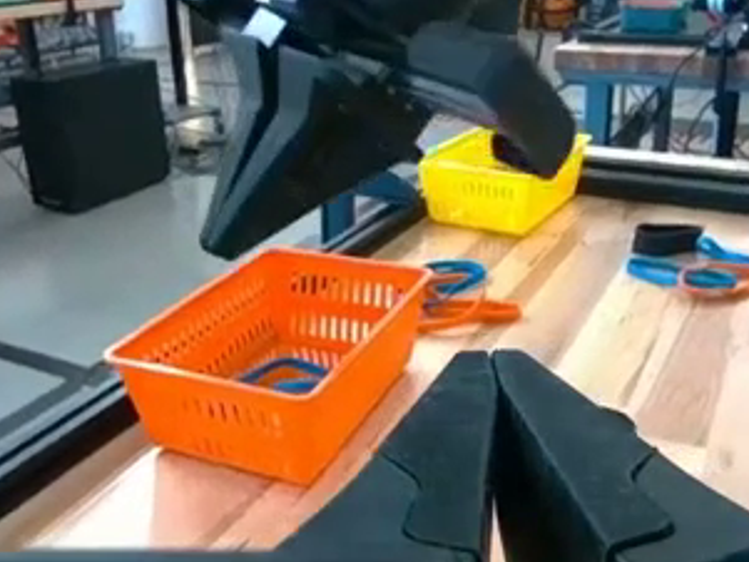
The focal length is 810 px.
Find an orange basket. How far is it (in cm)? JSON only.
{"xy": [314, 307], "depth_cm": 49.2}
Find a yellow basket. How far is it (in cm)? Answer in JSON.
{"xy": [493, 197], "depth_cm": 66.6}
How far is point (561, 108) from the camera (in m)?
0.238
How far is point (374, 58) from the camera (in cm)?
26.5
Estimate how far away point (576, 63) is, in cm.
183.5
